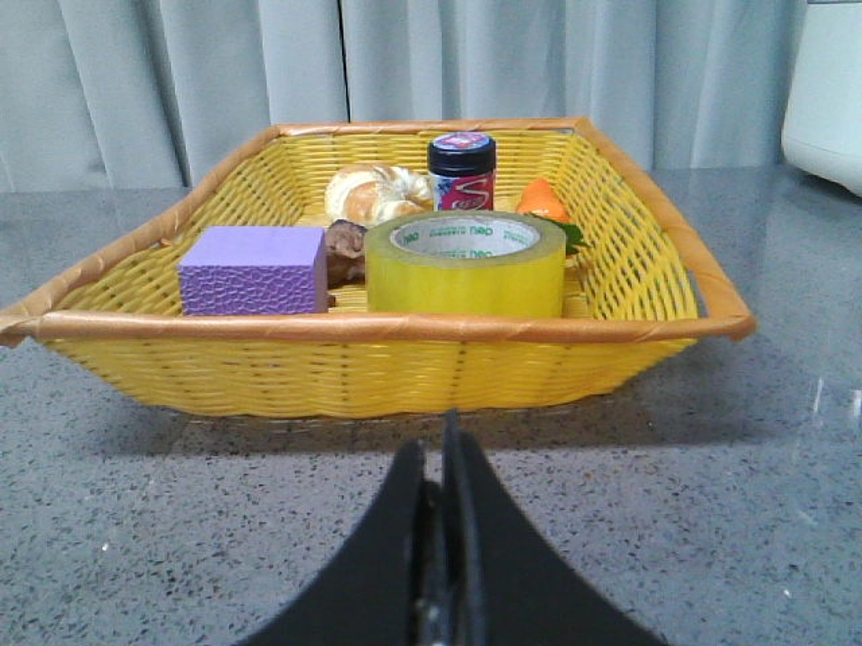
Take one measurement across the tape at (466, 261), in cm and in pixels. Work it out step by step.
True span: about 10.2 cm
Edge pixels: (367, 258), (565, 267)
Span in the image = sqrt((565 - 367)^2 + (267 - 258)^2) = 198 px
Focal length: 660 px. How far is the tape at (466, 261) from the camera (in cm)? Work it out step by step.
Depth = focal length * true span / span in the image = 660 * 10.2 / 198 = 34.0 cm
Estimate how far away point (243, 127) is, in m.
0.75
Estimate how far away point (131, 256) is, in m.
0.35
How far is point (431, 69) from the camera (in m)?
0.71
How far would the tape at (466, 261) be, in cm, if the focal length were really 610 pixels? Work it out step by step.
Depth = focal length * true span / span in the image = 610 * 10.2 / 198 = 31.4 cm
